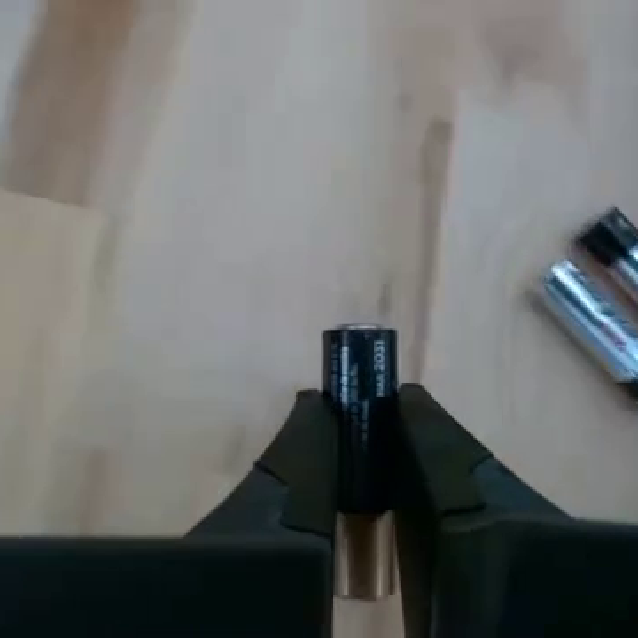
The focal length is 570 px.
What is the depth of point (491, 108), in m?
0.185
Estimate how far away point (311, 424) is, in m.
0.088
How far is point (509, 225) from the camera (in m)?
0.174
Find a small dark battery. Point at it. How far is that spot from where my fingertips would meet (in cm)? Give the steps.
Where the fingertips would meet: pixel (338, 420), depth ~ 10.9 cm
Small dark battery: pixel (358, 344), depth ~ 9.7 cm
Forward = object depth - fingertip depth = 9.7 - 10.9 = -1.2 cm
Right of the fingertips ~ 0.2 cm
Down from the fingertips ~ -1.5 cm
Straight-line distance = sqrt(forward**2 + right**2 + down**2) = sqrt((-1.2)**2 + 0.2**2 + (-1.5)**2) = 1.9 cm
